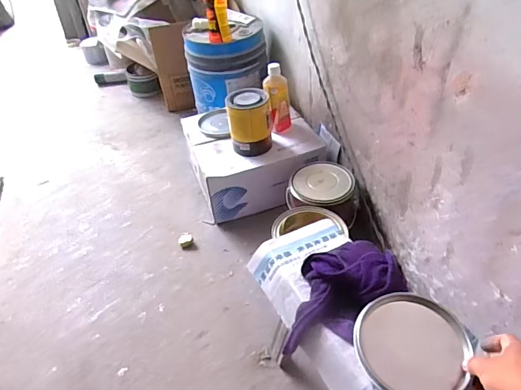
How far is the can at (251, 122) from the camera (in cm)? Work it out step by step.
Opposite edges: (245, 87), (255, 156)
True span: about 18.3 cm
Span in the image = sqrt((255 - 245)^2 + (156 - 87)^2) = 70 px
Focal length: about 400 px
Distance from the camera = focal length * true span / span in the image = 400 * 18.3 / 70 = 104.6 cm
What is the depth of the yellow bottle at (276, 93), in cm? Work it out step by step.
Opposite edges: (269, 63), (285, 130)
True span: about 19.0 cm
Span in the image = sqrt((285 - 269)^2 + (130 - 63)^2) = 69 px
Distance from the camera = focal length * true span / span in the image = 400 * 19.0 / 69 = 110.1 cm
